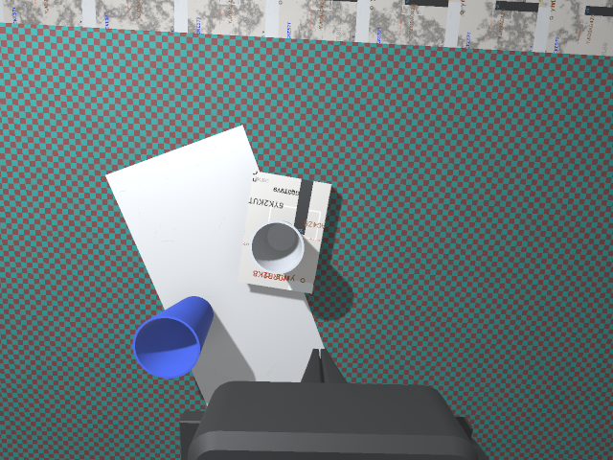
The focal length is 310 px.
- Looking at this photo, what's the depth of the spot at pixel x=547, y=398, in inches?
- 21.3 inches
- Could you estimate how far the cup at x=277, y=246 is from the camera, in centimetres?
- 46.2 centimetres
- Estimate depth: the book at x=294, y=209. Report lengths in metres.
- 0.458 metres
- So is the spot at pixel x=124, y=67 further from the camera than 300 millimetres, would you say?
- yes
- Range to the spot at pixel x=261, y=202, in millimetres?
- 457 millimetres
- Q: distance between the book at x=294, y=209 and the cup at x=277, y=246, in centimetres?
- 6.2 centimetres
